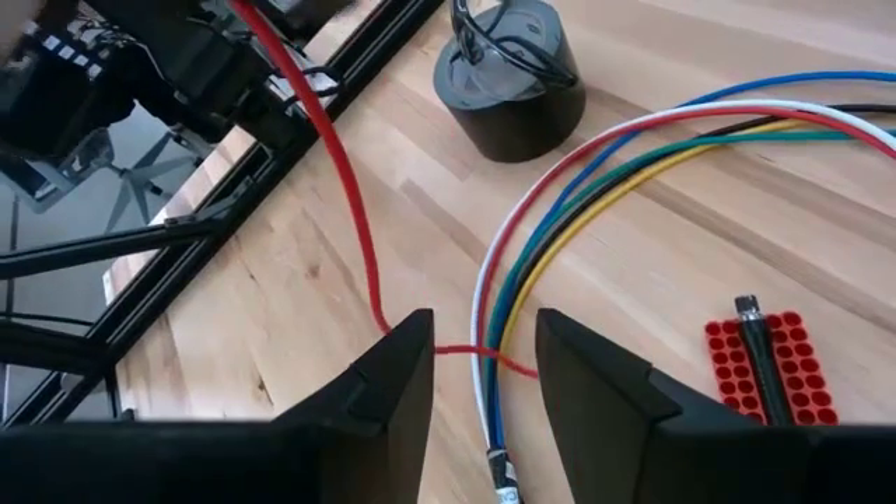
Query: What is the full left/right, up/down, forward/back move of the jaws toward the small red studded block at (795, 359)?
Result: 16.7 centimetres right, 7.7 centimetres down, 9.8 centimetres forward
Query: How much approach distance remains between the fingertips and the dark round pot at (507, 84)?
Result: 24.4 centimetres
Query: To center the gripper on the dark round pot at (507, 84), go left or right?
Result: Right
